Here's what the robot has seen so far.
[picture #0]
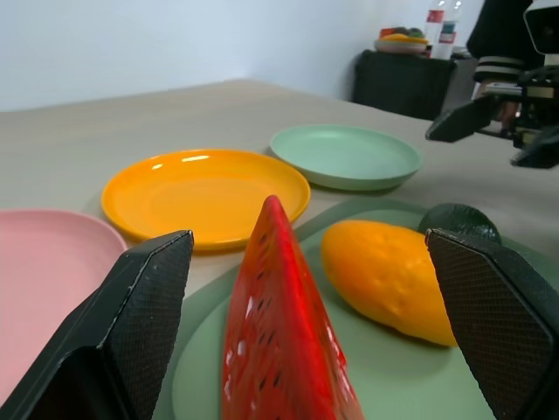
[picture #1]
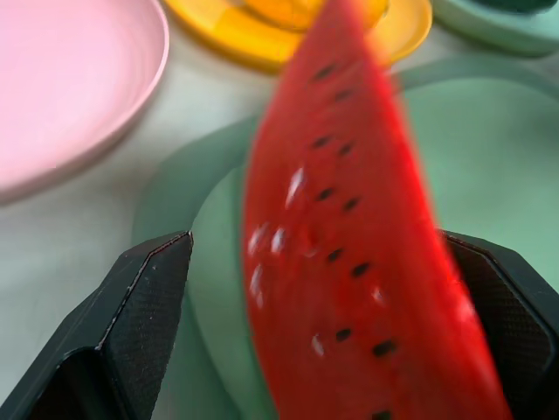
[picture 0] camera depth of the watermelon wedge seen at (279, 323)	12.3 centimeters.
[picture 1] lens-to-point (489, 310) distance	7.0 centimeters.
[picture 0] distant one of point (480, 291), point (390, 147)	Point (390, 147).
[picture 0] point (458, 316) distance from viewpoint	8.4 centimeters.
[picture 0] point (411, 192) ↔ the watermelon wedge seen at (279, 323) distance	31.1 centimeters.
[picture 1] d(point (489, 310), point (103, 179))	15.3 centimeters.
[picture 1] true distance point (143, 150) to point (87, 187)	3.1 centimeters.
